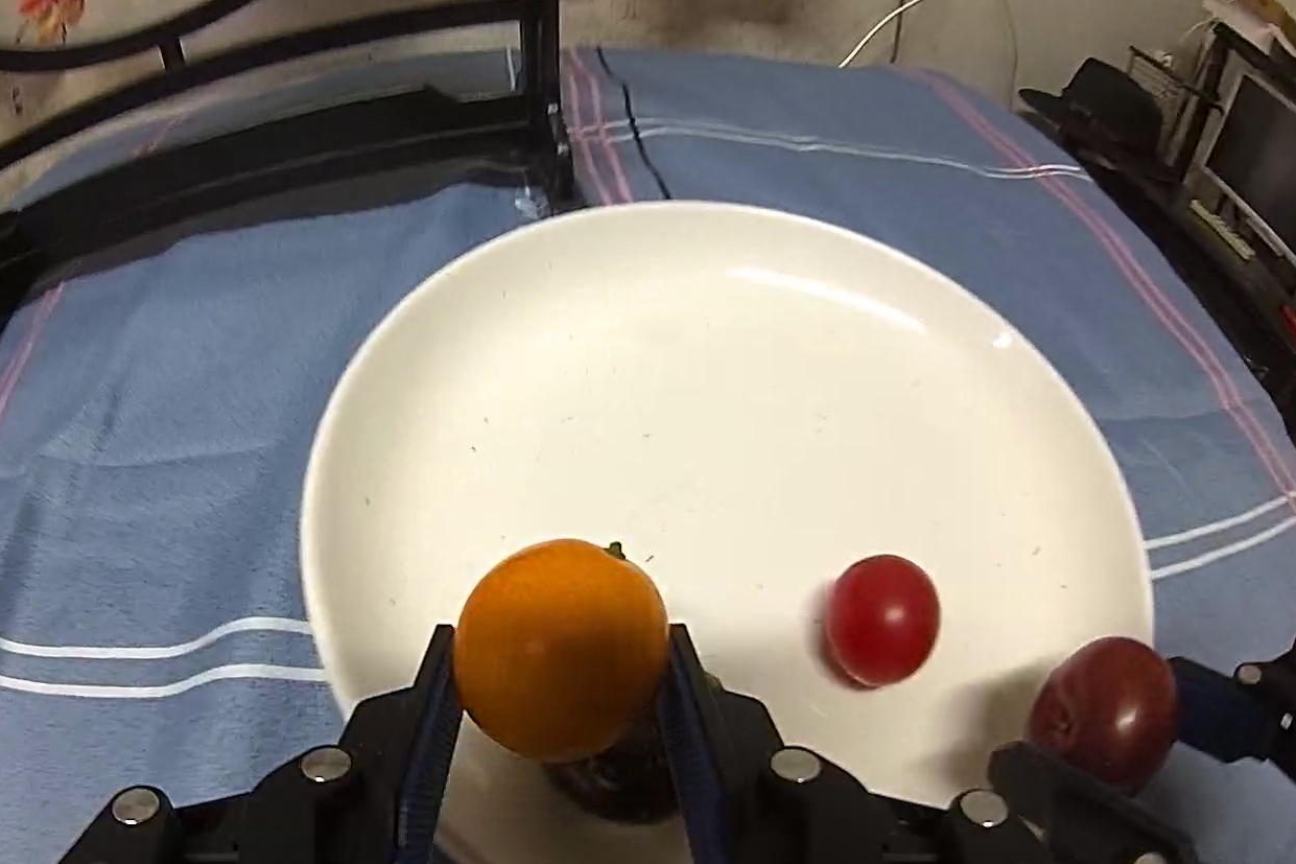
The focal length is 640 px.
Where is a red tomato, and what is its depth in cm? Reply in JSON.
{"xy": [882, 607], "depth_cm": 13.6}
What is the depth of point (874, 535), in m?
0.179
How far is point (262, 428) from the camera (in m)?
0.214
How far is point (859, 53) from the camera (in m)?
0.777
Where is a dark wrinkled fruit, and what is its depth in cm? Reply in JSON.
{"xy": [628, 781], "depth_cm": 11.8}
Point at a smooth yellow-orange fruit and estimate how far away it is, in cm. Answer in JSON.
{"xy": [558, 654], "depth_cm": 9.5}
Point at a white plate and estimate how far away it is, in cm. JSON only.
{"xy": [761, 399], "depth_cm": 21.0}
